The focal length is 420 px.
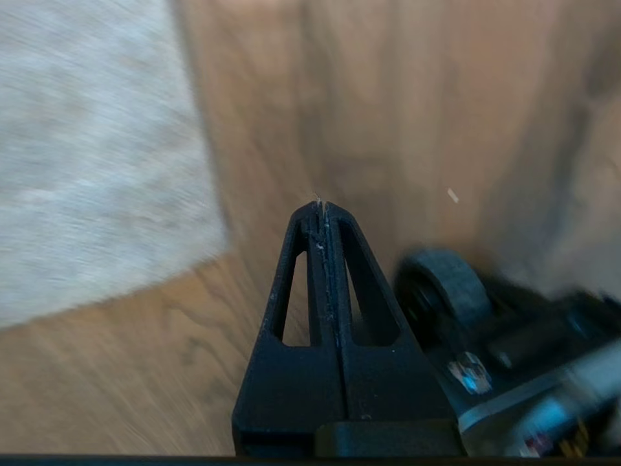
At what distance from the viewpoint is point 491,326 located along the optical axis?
46.5cm

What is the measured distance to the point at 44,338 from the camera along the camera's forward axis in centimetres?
44.3

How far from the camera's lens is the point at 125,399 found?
0.53 meters

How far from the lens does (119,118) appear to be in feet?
1.17

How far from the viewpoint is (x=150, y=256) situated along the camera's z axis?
16.67 inches

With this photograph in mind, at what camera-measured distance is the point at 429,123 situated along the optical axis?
1.678 feet

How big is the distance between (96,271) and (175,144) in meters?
0.15

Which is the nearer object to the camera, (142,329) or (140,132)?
(140,132)

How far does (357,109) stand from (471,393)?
1.028 feet

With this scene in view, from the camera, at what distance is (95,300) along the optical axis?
423 mm

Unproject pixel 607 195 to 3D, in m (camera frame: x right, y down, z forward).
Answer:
(0.504, -0.063, 0.737)

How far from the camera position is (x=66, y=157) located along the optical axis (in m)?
0.35

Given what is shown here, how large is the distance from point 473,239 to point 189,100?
47.4 cm

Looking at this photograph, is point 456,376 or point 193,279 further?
point 193,279

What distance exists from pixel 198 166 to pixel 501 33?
377 millimetres

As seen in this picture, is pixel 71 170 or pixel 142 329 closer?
pixel 71 170

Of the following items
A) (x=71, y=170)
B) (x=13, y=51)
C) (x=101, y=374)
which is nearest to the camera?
(x=13, y=51)

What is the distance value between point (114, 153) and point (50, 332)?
22.9cm

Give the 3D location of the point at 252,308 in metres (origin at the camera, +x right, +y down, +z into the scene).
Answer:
(-0.078, 0.100, 0.545)

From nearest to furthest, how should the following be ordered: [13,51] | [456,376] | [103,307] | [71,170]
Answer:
[13,51]
[71,170]
[456,376]
[103,307]

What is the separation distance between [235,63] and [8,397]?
46.1cm

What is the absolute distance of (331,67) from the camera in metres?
0.43

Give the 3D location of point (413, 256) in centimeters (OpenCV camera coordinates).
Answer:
(14.9, 3.5, 61.9)
